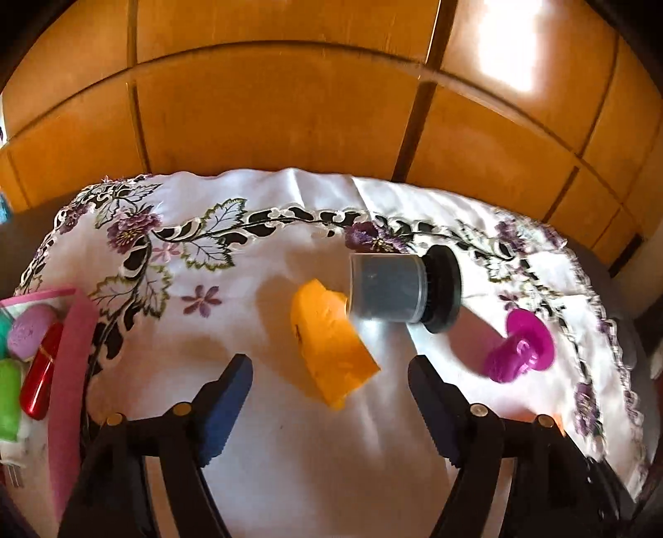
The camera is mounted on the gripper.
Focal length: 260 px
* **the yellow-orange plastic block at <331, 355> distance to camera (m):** 0.124
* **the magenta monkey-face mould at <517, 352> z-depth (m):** 0.132
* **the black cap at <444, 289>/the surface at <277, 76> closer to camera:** black cap at <444, 289>
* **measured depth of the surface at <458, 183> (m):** 0.349
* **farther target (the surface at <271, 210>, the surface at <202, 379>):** surface at <271, 210>
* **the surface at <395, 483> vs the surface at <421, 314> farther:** surface at <421, 314>
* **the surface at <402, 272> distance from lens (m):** 0.140
